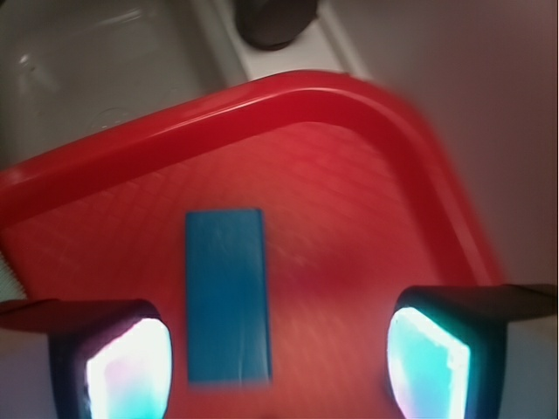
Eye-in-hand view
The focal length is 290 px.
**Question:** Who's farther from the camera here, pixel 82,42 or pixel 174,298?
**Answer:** pixel 82,42

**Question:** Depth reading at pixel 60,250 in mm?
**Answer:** 142

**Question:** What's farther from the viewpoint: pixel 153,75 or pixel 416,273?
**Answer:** pixel 153,75

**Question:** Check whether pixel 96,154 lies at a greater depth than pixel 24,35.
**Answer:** no

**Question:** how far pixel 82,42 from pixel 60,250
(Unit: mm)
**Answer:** 144

